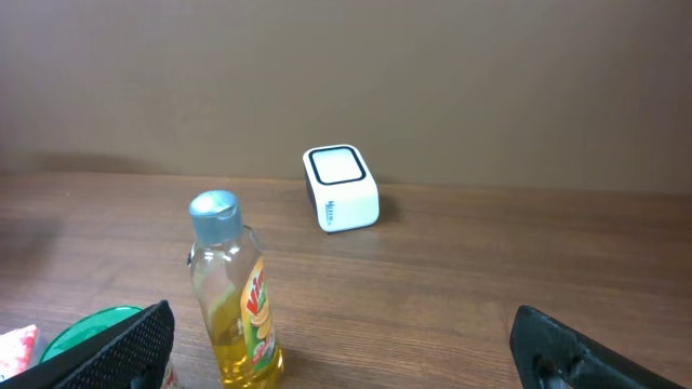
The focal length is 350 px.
Projected onto the approach axis, the distance from the fingertips to the bottle comes to 11 cm.
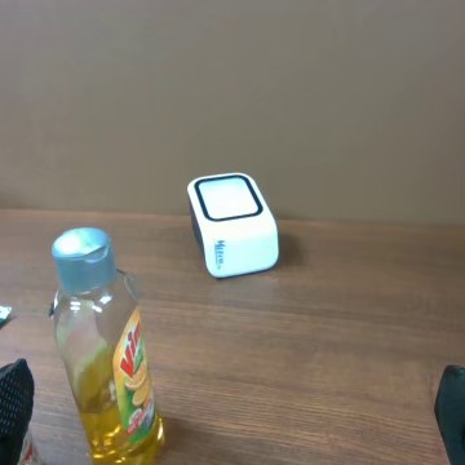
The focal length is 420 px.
Projected onto the approach axis, the distance from the fingertips to the white barcode scanner comes to 37 cm.
